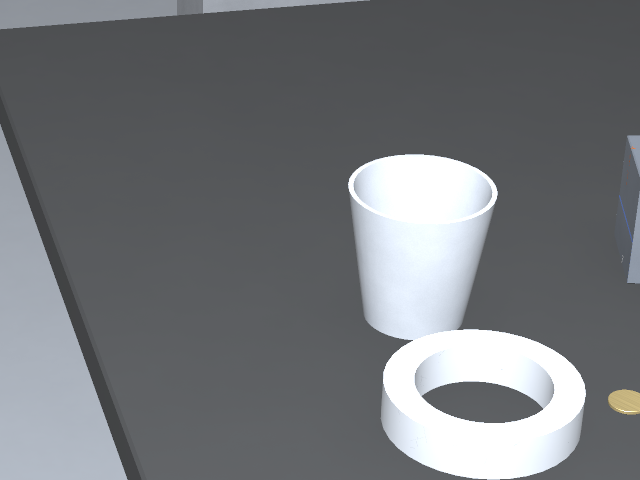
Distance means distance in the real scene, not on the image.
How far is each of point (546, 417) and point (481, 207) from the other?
159 mm

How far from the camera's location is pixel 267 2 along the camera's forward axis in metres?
2.476

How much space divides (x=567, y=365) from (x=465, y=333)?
0.062 m

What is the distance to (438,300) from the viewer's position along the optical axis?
3.680ft

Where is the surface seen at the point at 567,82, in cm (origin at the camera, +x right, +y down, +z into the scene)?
(18.6, -11.8, 146.4)

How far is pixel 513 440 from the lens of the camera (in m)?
1.011

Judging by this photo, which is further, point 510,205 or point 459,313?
point 510,205

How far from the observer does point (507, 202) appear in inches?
50.87

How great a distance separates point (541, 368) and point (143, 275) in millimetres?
262

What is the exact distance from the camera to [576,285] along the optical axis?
3.940ft

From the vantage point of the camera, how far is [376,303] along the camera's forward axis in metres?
1.134

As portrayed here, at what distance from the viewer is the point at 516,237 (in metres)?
1.251

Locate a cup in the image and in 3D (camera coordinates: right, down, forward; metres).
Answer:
(418,256), at (0.055, 0.009, 1.100)

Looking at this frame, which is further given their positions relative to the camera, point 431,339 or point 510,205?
point 510,205

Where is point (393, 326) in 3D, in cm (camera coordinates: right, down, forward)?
(4.3, 5.0, 113.5)

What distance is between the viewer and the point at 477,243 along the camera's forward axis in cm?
111.3

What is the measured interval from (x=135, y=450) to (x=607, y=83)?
58.2 cm

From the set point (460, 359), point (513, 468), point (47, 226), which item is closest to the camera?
point (513, 468)
